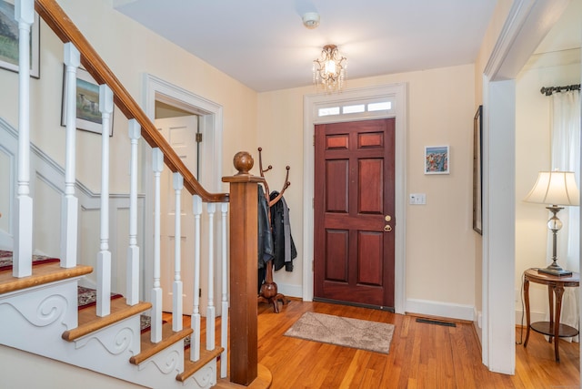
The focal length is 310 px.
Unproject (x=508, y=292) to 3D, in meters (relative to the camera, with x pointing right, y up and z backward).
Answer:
(1.46, -0.66, -2.10)

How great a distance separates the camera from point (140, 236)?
2301mm

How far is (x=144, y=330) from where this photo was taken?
147 cm

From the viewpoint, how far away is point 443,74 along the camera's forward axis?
3.07m

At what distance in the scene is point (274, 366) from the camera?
218cm

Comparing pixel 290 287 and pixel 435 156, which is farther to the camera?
pixel 290 287

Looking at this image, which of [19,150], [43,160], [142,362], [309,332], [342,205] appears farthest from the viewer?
[342,205]

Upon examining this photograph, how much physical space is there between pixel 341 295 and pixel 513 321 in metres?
1.66

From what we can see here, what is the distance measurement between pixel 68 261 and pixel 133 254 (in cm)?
25

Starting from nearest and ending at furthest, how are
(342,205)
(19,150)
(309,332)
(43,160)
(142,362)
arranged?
1. (19,150)
2. (142,362)
3. (43,160)
4. (309,332)
5. (342,205)

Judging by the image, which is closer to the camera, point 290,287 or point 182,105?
point 182,105

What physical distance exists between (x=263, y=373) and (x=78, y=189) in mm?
1611

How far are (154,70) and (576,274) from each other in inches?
143

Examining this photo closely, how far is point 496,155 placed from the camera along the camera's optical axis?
212cm

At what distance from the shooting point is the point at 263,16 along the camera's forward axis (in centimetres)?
220

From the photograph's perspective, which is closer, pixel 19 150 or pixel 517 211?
pixel 19 150

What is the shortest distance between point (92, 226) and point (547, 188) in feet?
10.6

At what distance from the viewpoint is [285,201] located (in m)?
3.59

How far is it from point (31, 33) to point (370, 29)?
84.7 inches

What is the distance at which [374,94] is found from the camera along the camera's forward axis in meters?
3.32

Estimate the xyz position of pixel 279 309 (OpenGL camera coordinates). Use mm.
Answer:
(-119, -1199, -3260)

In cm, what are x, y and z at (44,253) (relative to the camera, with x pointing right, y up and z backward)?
(-136, -33, -172)

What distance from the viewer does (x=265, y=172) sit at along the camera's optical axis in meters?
3.78
